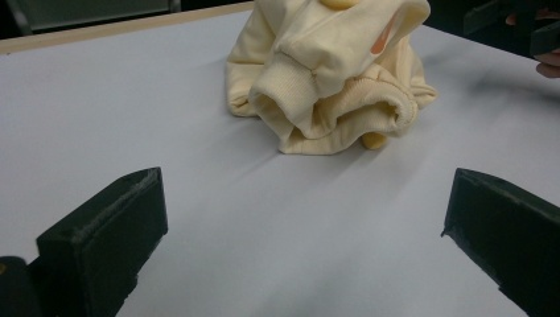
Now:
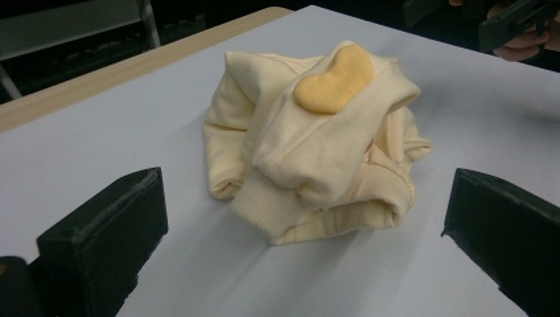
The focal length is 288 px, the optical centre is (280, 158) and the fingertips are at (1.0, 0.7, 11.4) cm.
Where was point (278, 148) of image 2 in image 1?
[299, 32]
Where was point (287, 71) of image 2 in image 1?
out of view
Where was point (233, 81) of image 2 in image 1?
[260, 15]
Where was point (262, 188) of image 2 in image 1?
[282, 66]
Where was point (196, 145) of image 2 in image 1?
[217, 78]
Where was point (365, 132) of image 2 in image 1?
[377, 21]
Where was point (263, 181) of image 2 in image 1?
[284, 61]
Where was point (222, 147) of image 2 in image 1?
[242, 75]
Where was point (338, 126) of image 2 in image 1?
[355, 14]
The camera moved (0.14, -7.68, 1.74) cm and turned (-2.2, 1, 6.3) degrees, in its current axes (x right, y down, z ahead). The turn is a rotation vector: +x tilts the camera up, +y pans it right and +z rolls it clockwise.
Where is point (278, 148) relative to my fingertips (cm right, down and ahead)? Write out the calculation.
Same point in image 1: (299, 32)
Lens distortion: small
Without the rotation = (299, 32) rotated by (2.2, -1, -6.3) degrees = (279, 18)
Parallax in y = 18 - 148 = -130 px
Pixels from centre = 18 - 158 = -140 px
Depth = (focal length * move down - pixels from centre * move ahead) / parallax = (288 * (-7.68) - (-140) * 1.74) / (-130) = (-2211.84 - (-243.6)) / (-130) = -1968.24 / (-130) = 15.1 cm
Right of the camera = (x - centre x) * depth / focal length = (278 - 280) * 15.1 / 288 = -0.1 cm
Down from the camera = (y - centre y) * depth / focal length = (148 - 158) * 15.1 / 288 = -0.5 cm
Offset = (right, down, depth) - fingertips = (-0.1, -0.5, 15.1) - (1.0, 0.7, 11.4) = (-1.1, -1.2, 3.7) cm
Between the fingers? no
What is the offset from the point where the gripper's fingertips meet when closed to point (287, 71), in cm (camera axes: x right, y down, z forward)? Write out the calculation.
Same point in image 1: out of view, so can't triangulate
Estimated depth: about 20.3 cm
Right of the camera = (x - centre x) * depth / focal length = (287 - 280) * 20.3 / 288 = 0.5 cm
Down from the camera = (y - centre y) * depth / focal length = (71 - 158) * 20.3 / 288 = -6.1 cm
Offset = (right, down, depth) - fingertips = (0.5, -6.1, 20.3) - (1.0, 0.7, 11.4) = (-0.5, -6.8, 8.9) cm
Between the fingers? no
